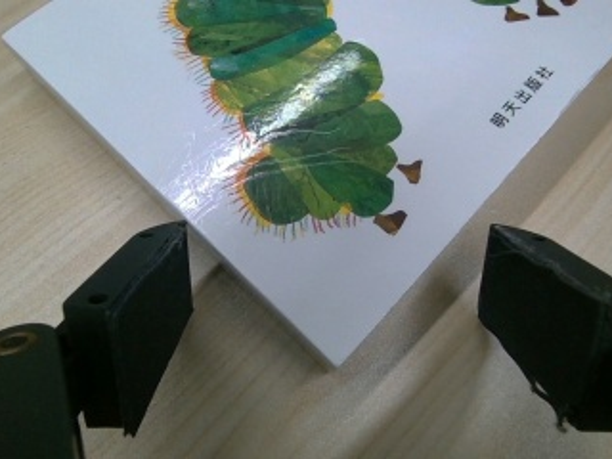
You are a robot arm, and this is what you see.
How far does pixel column 366, row 43 sit from pixel column 509, row 132? Use inches. Best guess: 1.6 inches.
distance from pixel column 572, row 347 to pixel column 69, row 85? Use inches. Looks like 4.6 inches.
i need the depth for pixel column 572, row 347
Use inches. Its depth is about 2.6 inches.
For my depth test, please say which of pixel column 502, row 232 and pixel column 12, row 201 is the farther object. Pixel column 12, row 201, it's more distant.
Taking depth into account, what's the distance between pixel column 12, row 201 and pixel column 502, row 232? Use inches. My estimate is 4.9 inches.
